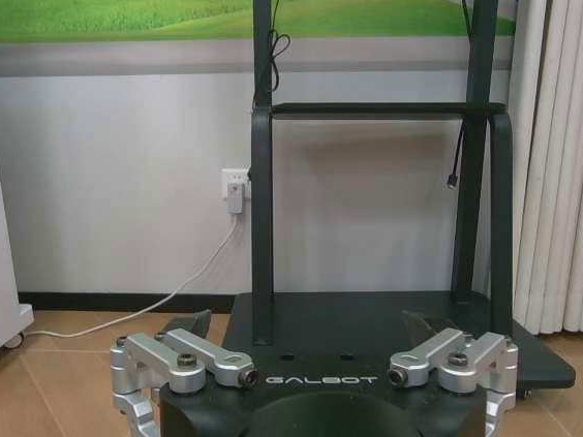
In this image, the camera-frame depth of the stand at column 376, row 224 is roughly 117 cm.
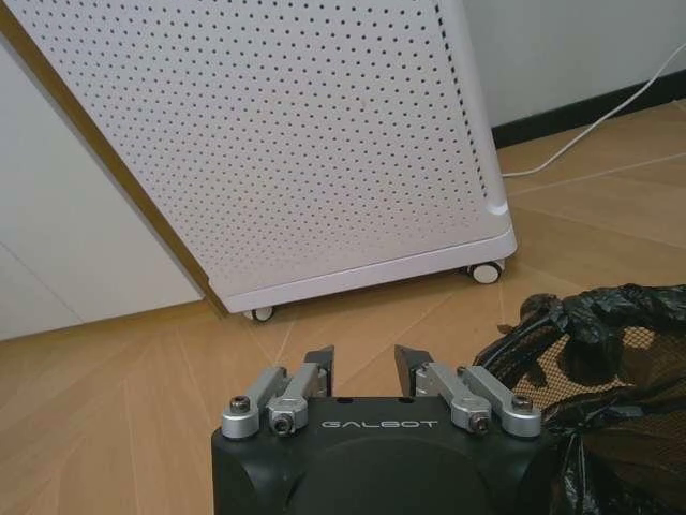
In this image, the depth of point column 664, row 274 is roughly 59 cm.
